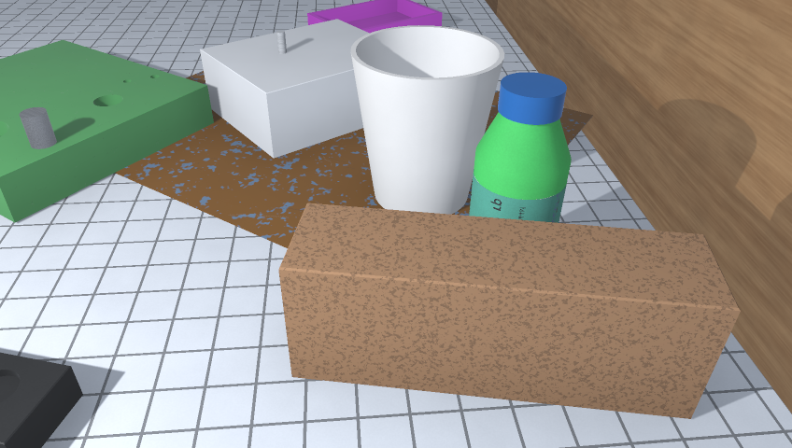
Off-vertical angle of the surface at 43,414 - 0°
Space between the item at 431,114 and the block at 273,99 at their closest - 0.064 m
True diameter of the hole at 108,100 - 0.021 m
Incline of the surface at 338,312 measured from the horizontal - 90°
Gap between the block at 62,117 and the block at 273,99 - 0.010 m
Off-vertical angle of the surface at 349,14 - 0°
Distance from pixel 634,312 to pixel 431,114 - 0.158 m
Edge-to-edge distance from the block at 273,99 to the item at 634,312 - 0.165 m
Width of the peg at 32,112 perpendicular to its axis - 0.015 m
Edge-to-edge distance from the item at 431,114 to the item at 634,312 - 0.078 m
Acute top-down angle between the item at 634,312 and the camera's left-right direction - 7°
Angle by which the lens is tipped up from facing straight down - 54°
